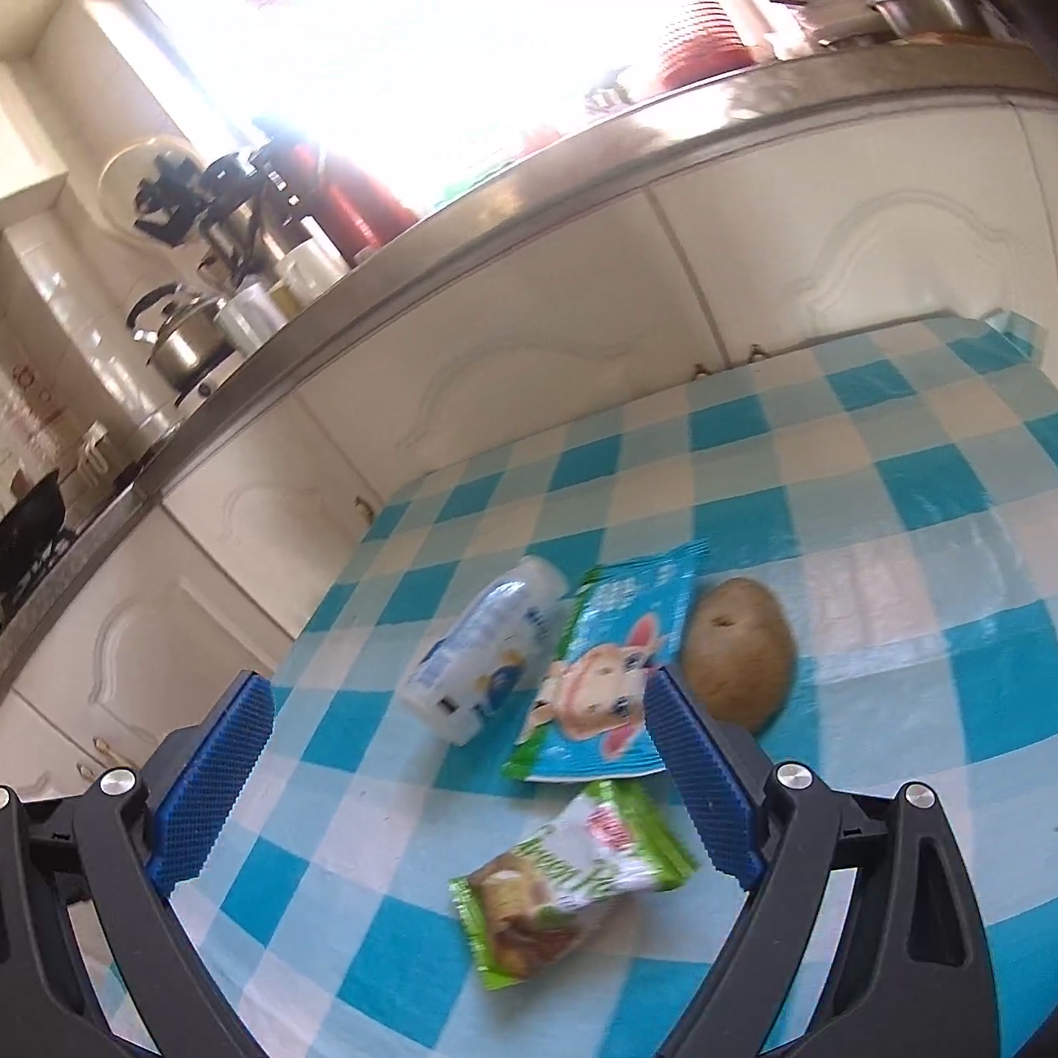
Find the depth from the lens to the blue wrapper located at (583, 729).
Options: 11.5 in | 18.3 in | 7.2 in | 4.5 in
7.2 in
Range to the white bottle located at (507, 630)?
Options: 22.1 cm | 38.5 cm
22.1 cm
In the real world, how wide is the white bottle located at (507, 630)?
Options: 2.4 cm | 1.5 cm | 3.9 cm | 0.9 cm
3.9 cm
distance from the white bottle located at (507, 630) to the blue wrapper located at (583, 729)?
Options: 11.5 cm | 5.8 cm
5.8 cm
